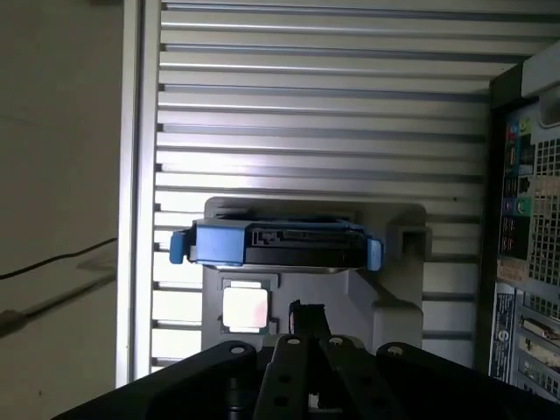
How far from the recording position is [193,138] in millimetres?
343

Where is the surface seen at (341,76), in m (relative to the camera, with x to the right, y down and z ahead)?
(0.061, -0.135, 0.337)

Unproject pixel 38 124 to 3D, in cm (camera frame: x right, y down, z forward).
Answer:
(-78.1, -29.2, 110.9)

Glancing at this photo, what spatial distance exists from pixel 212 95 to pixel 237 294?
0.195m

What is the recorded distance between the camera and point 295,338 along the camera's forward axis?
12.4 cm

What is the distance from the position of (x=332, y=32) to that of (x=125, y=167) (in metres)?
0.243

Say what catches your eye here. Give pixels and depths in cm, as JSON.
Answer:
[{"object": "disk", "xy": [289, 245], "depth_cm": 18.9}]

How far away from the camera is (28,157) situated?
3.648 feet

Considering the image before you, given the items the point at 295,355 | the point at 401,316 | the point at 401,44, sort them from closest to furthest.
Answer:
the point at 295,355, the point at 401,316, the point at 401,44

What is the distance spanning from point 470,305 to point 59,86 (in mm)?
1280

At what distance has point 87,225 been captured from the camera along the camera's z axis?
1112mm

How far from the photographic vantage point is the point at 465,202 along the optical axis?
0.340 meters

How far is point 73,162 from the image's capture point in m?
1.107

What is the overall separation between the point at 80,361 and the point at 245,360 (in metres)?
1.277

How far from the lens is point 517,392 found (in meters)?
0.087

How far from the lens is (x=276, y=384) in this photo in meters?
0.090

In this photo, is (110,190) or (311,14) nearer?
(311,14)

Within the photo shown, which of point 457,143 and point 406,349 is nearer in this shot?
point 406,349
